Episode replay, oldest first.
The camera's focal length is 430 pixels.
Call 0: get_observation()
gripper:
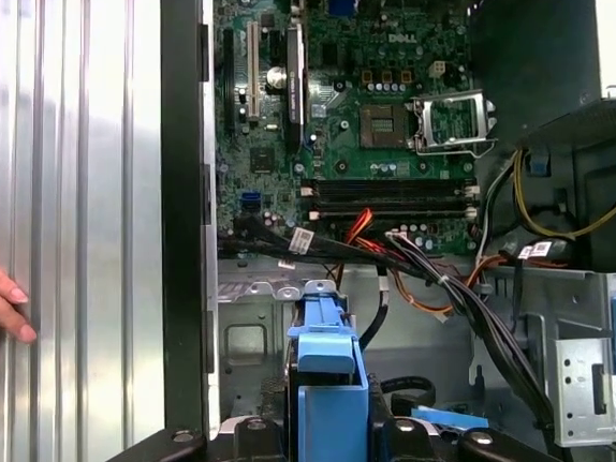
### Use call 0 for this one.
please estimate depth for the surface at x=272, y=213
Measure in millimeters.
Roughly 373mm.

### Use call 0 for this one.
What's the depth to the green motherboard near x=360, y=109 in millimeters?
Roughly 388mm.

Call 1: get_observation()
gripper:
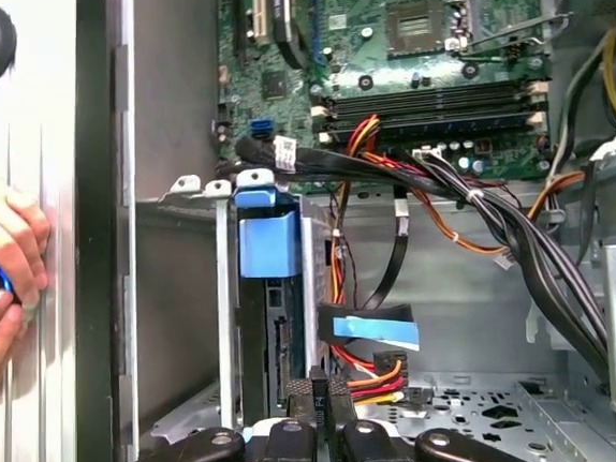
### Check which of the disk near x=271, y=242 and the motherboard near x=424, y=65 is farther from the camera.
The motherboard.

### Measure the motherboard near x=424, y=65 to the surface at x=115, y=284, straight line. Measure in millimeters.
Roughly 261mm.

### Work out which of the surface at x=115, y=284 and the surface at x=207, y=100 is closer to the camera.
The surface at x=115, y=284.

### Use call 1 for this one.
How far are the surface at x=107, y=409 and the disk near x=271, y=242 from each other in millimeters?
Roughly 103mm.

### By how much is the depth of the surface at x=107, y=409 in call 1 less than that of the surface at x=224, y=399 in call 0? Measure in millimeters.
193mm.

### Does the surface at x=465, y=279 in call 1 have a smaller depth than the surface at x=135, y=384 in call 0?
Yep.

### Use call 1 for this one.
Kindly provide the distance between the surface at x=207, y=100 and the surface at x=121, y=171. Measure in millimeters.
Roughly 158mm.

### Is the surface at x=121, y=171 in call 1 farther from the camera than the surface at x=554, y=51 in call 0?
Nope.

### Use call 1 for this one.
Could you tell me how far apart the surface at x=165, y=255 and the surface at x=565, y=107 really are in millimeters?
Roughly 284mm.

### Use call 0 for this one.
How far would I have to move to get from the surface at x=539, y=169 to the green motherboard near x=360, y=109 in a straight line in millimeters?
Roughly 186mm.

